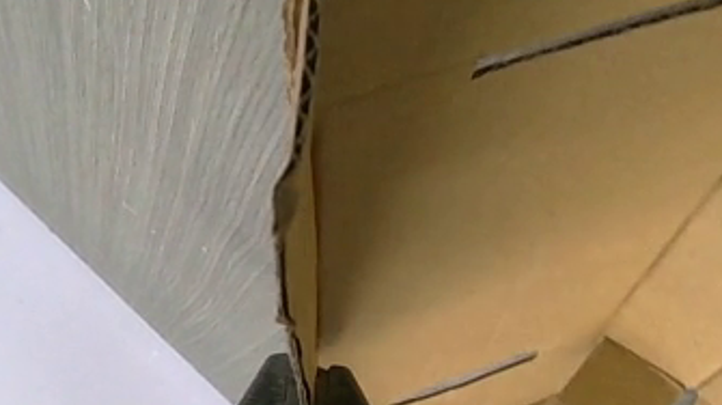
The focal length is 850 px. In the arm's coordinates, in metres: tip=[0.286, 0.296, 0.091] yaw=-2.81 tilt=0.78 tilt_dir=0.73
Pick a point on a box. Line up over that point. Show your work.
Box: pixel (649, 31)
Spot straight below the gripper: (357, 328)
Gap right in the picture ≈ 0.012 m
Gap up in the picture ≈ 0.054 m
Picture right, in the arm's axes = (cos(yaw), sin(yaw)) = (cos(-2.81), sin(-2.81)) = (-0.946, -0.326)
Picture up, in the arm's axes = (-sin(yaw), cos(yaw)) = (0.326, -0.946)
Move = gap right × picture right + gap up × picture up = 0.012 × (-0.946, -0.326) + 0.054 × (0.326, -0.946) = (0.006, -0.055) m
Goal = tip + move = (0.286, 0.296) + (0.006, -0.055) = (0.292, 0.241) m
Distance to move = √(0.006² + (-0.055)²) = 0.055 m
Lined up already (within 0.02 m)? 0.055 ≥ 0.02, so no
